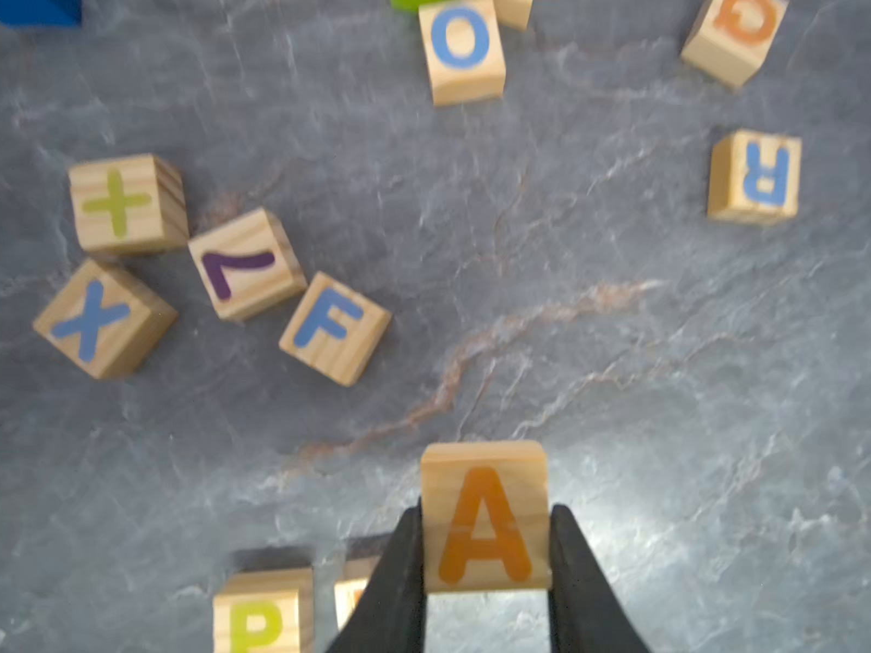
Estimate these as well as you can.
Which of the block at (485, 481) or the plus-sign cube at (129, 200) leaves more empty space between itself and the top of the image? The block
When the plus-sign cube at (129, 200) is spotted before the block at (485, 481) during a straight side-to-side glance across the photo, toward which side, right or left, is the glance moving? Right
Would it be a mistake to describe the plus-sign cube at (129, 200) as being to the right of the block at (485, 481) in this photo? Yes
